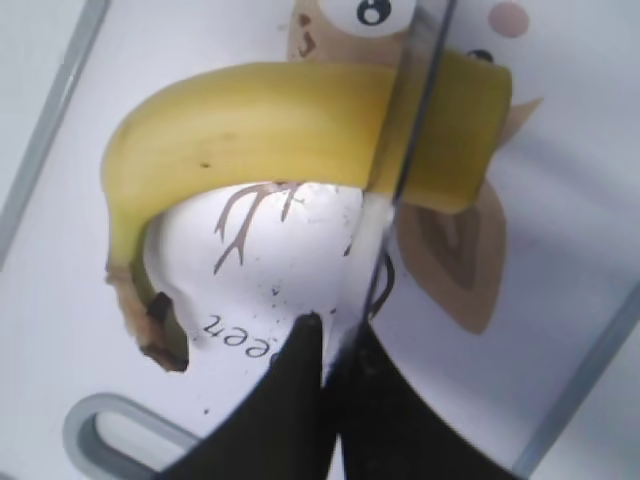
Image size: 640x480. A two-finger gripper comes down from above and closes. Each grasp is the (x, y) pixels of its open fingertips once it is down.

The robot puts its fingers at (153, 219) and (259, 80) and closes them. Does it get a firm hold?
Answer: No

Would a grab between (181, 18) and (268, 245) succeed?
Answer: Yes

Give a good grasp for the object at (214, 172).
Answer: [[142, 81], [263, 220]]

